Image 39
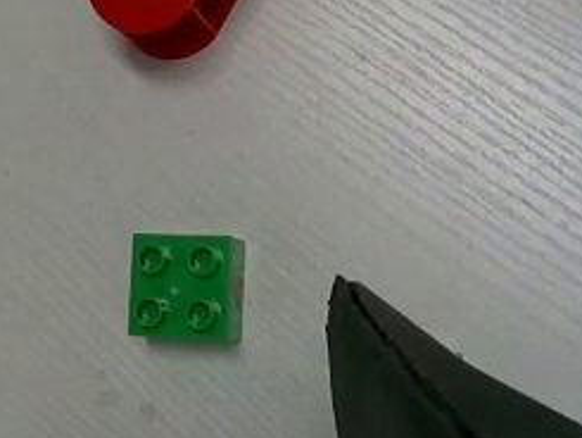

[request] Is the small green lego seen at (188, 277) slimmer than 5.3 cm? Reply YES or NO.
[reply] YES
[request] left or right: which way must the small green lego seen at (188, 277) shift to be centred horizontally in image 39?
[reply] right
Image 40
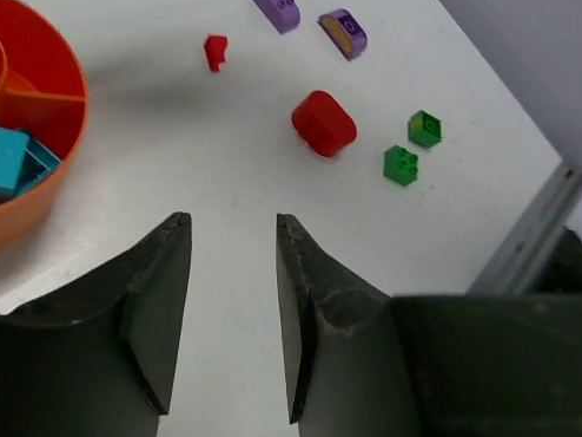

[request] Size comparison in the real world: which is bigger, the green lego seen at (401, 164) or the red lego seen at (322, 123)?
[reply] red lego
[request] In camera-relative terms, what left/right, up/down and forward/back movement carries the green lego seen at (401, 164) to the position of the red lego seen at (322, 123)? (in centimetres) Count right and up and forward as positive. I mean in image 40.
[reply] (-9.1, +3.9, -4.5)
